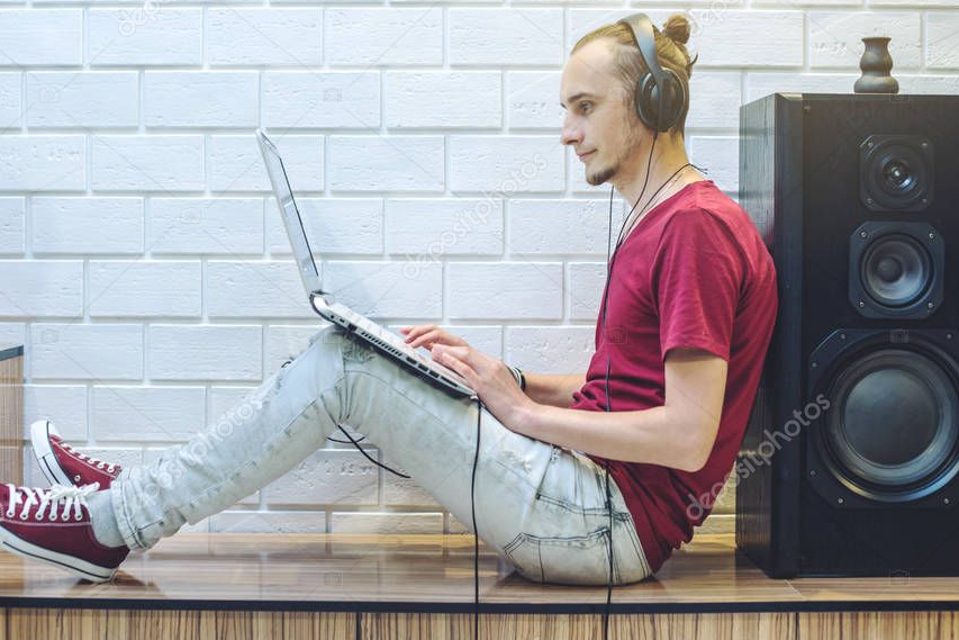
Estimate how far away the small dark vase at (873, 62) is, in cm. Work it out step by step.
Endpoints: (876, 36), (876, 94)
True span ≈ 9.6 cm
Span in the image = 94 - 36 = 58 px
Focal length ≈ 1050 px
Depth = focal length * true span / span in the image = 1050 * 9.6 / 58 = 173.8 cm
